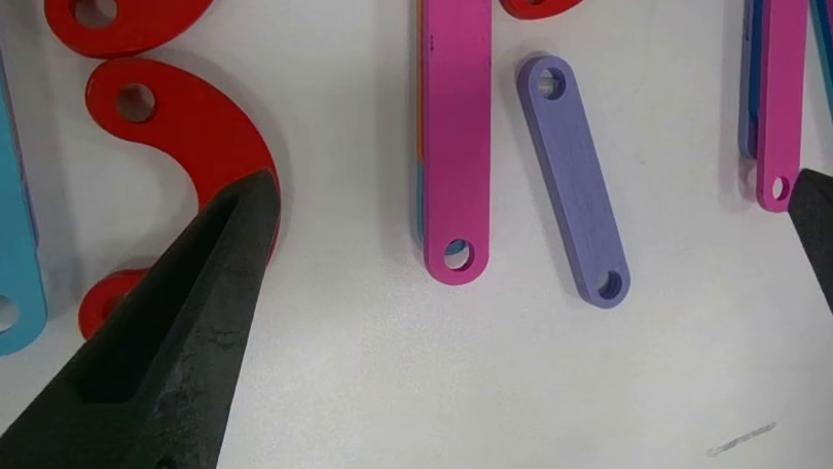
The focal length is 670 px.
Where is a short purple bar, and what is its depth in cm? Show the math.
Location: (576, 178)
Opposite edges: (537, 55), (612, 306)
Span in the image = sqrt((612 - 537)**2 + (306 - 55)**2) = 262 px
Real span ~ 8.7 cm
Distance = focal length * real span / span in the image = 670 * 8.7 / 262 = 22.2 cm
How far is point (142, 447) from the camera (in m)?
0.069
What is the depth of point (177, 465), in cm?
7.8
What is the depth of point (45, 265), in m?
0.158
